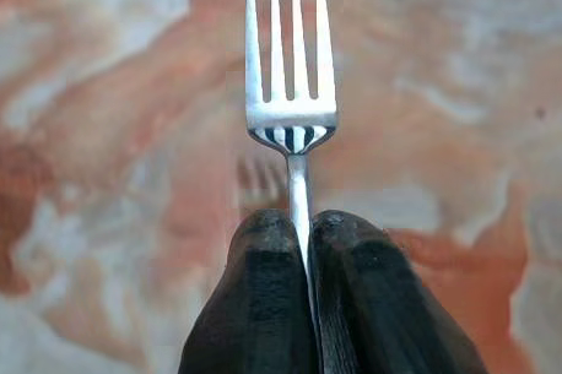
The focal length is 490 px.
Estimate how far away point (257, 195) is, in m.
0.149
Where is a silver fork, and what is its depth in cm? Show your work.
Pixel: (292, 125)
Endpoints: (248, 131), (334, 131)
Apparent size = 334 - 248 = 86 px
Physical size ≈ 2.3 cm
Distance from the camera = focal length * physical size / apparent size = 490 * 2.3 / 86 = 13.1 cm
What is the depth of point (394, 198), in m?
0.152
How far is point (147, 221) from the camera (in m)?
0.147
